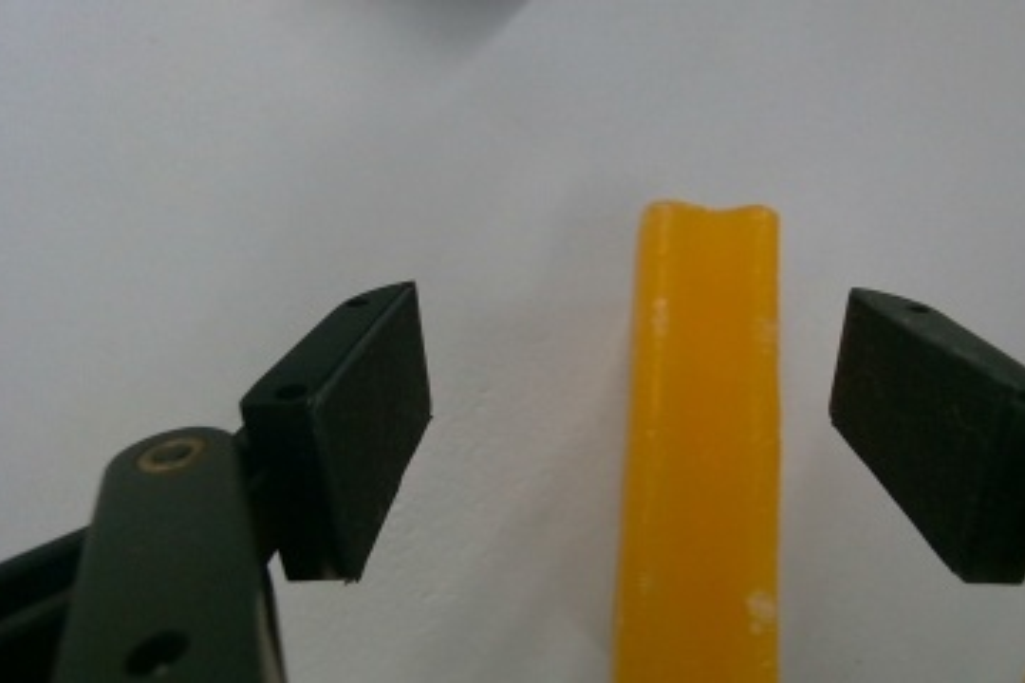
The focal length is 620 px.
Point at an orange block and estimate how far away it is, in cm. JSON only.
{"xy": [701, 442], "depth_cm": 11.8}
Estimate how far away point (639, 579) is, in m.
0.113
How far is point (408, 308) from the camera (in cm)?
9.9
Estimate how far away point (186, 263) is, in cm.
20.0
